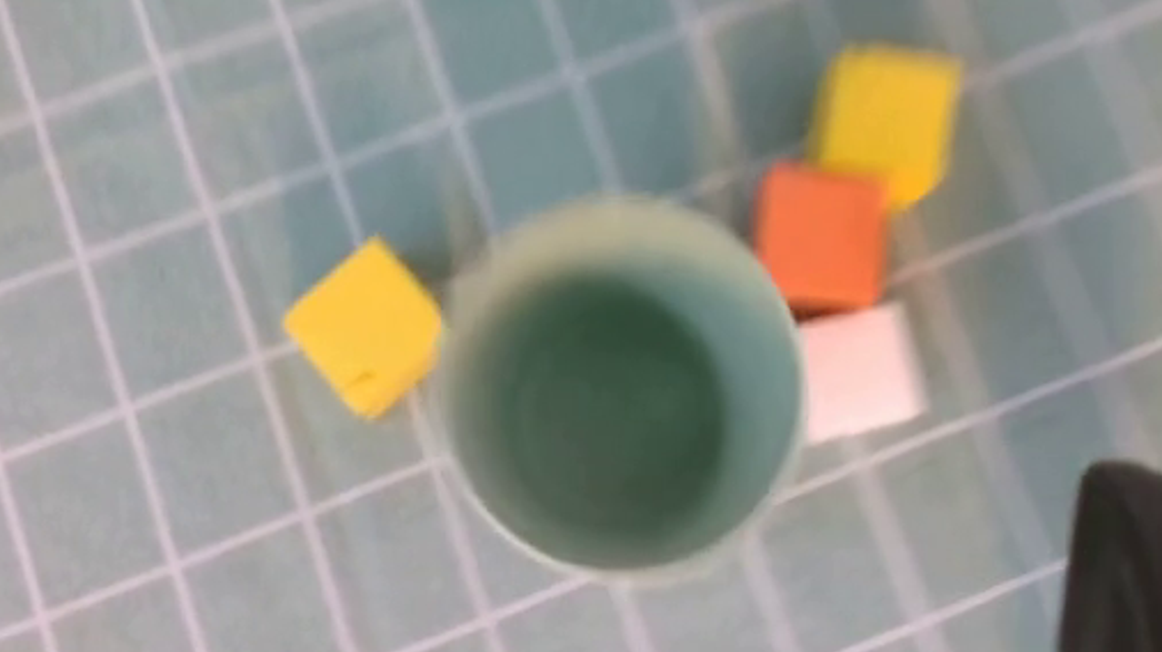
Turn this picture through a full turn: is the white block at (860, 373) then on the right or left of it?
Right.

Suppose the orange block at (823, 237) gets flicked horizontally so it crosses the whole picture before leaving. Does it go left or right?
Left.

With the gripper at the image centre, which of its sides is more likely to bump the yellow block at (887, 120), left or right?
Right.

